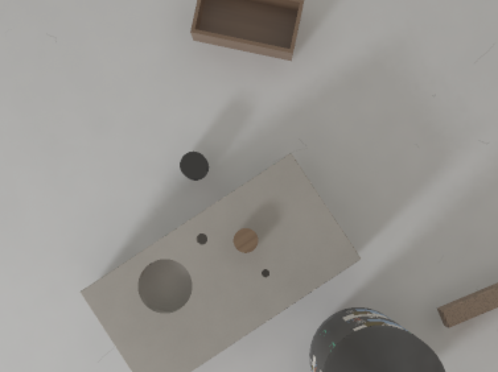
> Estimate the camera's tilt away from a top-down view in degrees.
3°.
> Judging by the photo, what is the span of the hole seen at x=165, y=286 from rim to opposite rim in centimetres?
3.4 cm.
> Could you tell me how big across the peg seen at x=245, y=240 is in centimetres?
1.5 cm.
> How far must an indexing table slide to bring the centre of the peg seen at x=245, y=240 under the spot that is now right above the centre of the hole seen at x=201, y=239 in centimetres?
2.8 cm.
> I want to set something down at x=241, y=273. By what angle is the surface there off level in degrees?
0°.
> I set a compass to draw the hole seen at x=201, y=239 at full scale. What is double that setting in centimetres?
0.7 cm.
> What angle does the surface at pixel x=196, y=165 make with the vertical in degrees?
90°.
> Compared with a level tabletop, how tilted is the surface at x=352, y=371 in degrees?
63°.
